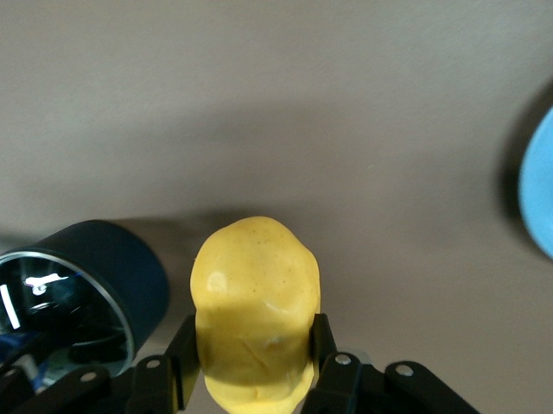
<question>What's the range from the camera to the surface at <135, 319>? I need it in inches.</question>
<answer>12</answer>
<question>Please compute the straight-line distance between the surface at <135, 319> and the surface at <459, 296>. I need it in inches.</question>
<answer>13</answer>
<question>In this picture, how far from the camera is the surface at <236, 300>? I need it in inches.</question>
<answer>5</answer>
